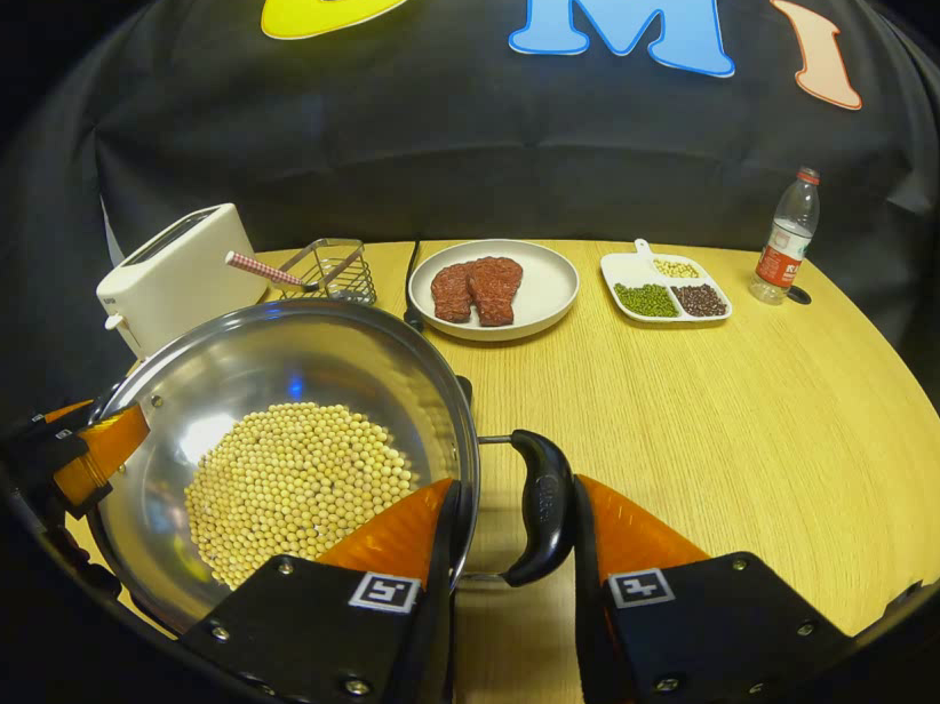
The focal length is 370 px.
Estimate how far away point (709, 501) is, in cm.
23.6
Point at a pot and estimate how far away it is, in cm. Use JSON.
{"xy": [327, 353], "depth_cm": 23.5}
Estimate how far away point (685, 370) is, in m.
0.353
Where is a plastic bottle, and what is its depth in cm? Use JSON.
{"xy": [795, 218], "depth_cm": 35.0}
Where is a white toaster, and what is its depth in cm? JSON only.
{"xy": [206, 287], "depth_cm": 33.2}
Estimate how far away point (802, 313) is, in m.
0.415
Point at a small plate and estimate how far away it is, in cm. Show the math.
Location: (551, 276)
Edges: (407, 290), (578, 290)
Size in pixels = 578 - 407 = 171 px
True size ≈ 21.1 cm
Distance from the camera = focal length * true size / size in pixels = 370 * 21.1 / 171 = 45.7 cm
